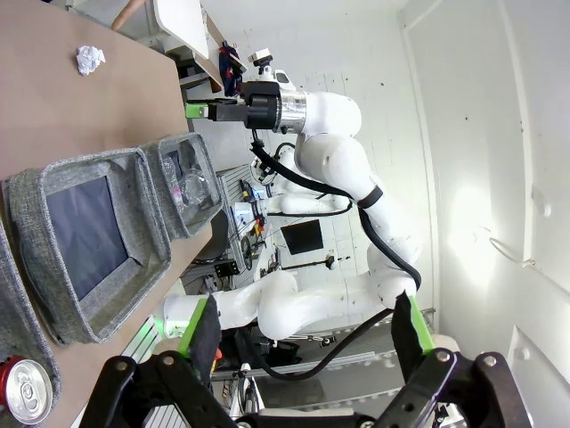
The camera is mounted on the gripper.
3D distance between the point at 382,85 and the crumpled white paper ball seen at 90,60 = 3216mm
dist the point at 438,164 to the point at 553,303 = 1889mm
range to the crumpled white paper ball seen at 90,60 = 434mm
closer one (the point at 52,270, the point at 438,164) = the point at 52,270
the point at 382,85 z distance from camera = 3124mm
